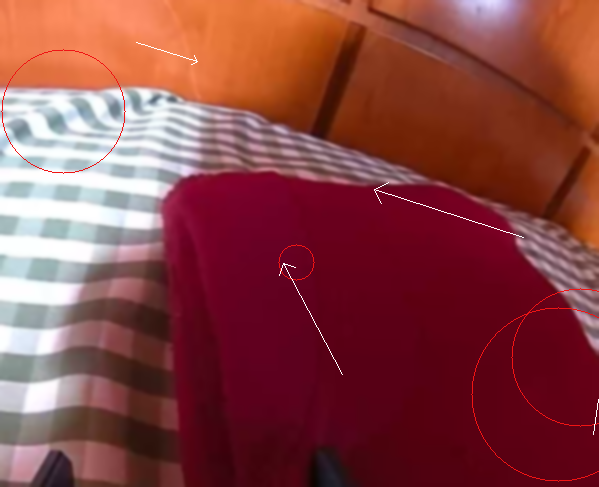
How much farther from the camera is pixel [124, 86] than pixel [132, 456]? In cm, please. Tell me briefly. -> Roughly 30.5 centimetres.
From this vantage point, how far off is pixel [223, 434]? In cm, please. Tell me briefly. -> That's 11.7 centimetres.
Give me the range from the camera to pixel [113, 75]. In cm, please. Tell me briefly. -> Approximately 42.9 centimetres.
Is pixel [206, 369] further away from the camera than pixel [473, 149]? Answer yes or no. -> No.
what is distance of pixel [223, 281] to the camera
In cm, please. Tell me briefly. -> Maybe 15.4 centimetres.
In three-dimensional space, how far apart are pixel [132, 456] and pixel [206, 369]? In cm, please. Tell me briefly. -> About 4.3 centimetres apart.
